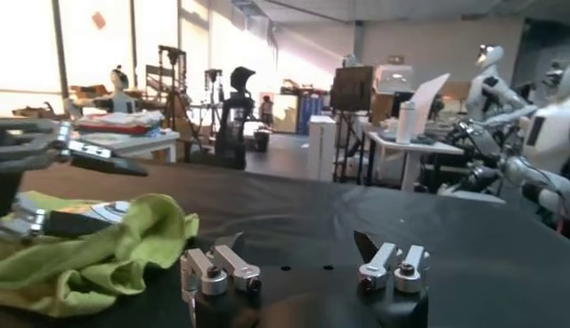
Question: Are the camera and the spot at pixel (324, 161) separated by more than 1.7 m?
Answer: Nope

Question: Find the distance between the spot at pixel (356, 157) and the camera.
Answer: Approx. 4.12 m

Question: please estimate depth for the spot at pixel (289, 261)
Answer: Approx. 0.35 m

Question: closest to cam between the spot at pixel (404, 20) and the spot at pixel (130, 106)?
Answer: The spot at pixel (130, 106)

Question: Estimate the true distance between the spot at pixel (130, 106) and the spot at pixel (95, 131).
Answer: Approx. 2.04 m

